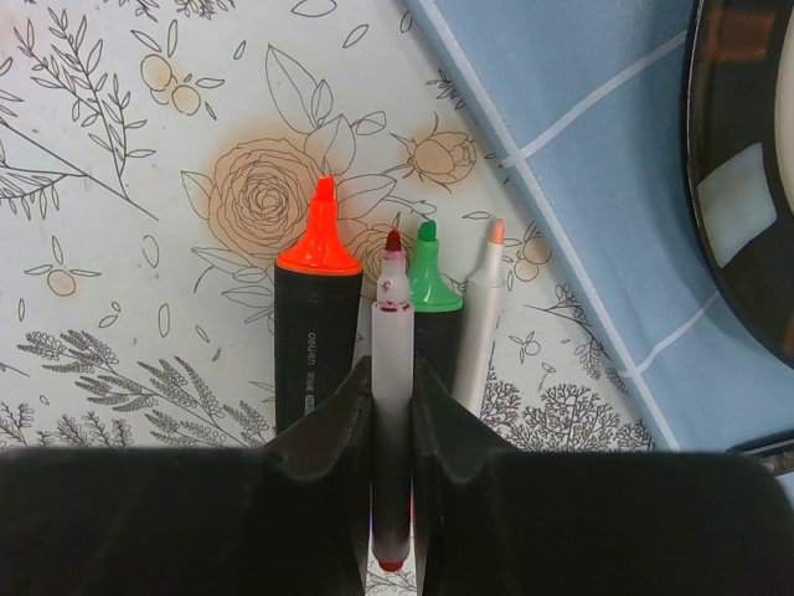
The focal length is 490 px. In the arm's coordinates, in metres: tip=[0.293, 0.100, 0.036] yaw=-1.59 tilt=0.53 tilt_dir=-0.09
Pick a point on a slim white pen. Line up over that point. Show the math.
Slim white pen: at (392, 311)
Where the gripper would land: (392, 366)
Error right in the picture ~ -0.001 m
Error up in the picture ~ 0.028 m
Picture right, in the arm's axes = (cos(yaw), sin(yaw)) = (cos(-1.59), sin(-1.59)) = (-0.019, -1.000)
Picture up, in the arm's axes = (-sin(yaw), cos(yaw)) = (1.000, -0.019)
Move = error right * picture right + error up * picture up = -0.001 * (-0.019, -1.000) + 0.028 * (1.000, -0.019) = (0.028, 0.000) m
New position = tip + move = (0.293, 0.100) + (0.028, 0.000) = (0.321, 0.100) m
Distance to move = sqrt(0.028**2 + 0.000**2) = 0.028 m
Lined up before moving (within 0.02 m)? 0.028 >= 0.02, so no
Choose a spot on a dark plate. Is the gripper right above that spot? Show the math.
Dark plate: at (740, 93)
Where the gripper would land: (392, 366)
Error right in the picture ~ 0.091 m
Error up in the picture ~ 0.078 m
Picture right, in the arm's axes = (cos(yaw), sin(yaw)) = (cos(-1.59), sin(-1.59)) = (-0.019, -1.000)
Picture up, in the arm's axes = (-sin(yaw), cos(yaw)) = (1.000, -0.019)
Move = error right * picture right + error up * picture up = 0.091 * (-0.019, -1.000) + 0.078 * (1.000, -0.019) = (0.076, -0.092) m
New position = tip + move = (0.293, 0.100) + (0.076, -0.092) = (0.369, 0.008) m
Distance to move = sqrt(0.076**2 + (-0.092)**2) = 0.119 m
Lined up (within 0.02 m)? 0.119 >= 0.02, so no
